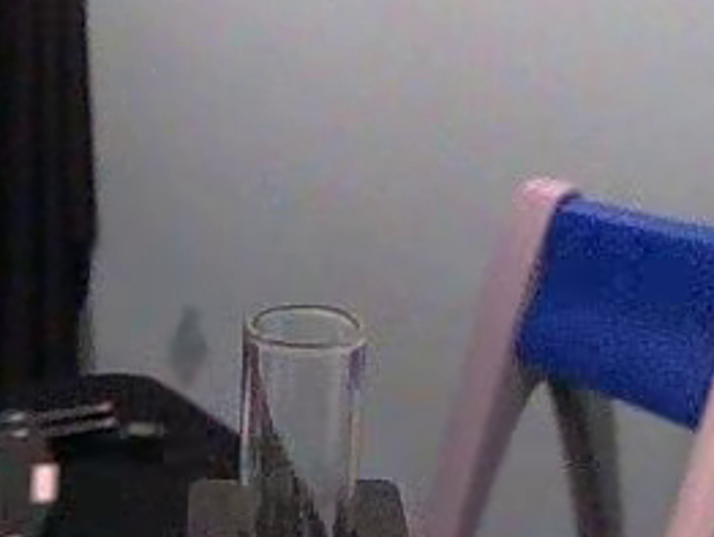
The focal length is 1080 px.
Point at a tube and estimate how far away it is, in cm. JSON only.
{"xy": [301, 350], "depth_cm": 13.9}
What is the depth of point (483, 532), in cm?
62.8
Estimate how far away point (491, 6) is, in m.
0.599
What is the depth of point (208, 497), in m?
0.151
